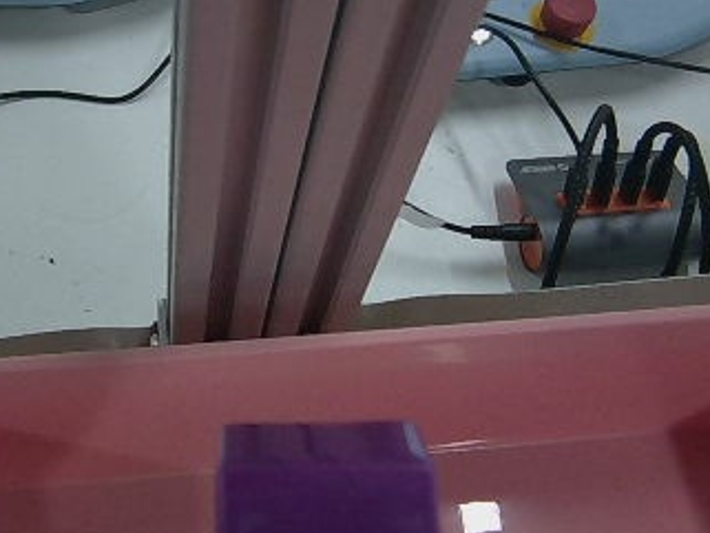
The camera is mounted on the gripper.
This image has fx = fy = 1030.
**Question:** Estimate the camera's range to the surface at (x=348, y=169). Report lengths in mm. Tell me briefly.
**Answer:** Roughly 261 mm from the viewpoint.

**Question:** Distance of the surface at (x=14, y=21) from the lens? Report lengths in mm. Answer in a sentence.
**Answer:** It's 579 mm away.

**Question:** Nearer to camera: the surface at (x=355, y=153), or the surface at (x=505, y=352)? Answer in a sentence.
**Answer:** That's the surface at (x=355, y=153).

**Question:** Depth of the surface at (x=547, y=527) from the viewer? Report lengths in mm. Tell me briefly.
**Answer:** About 385 mm.

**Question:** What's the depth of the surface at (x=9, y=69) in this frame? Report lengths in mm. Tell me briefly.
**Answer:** Maybe 564 mm.

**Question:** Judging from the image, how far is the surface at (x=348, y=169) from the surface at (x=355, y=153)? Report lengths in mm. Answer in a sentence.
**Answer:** I get 6 mm.

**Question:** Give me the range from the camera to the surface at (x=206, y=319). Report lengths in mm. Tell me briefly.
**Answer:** Maybe 326 mm.

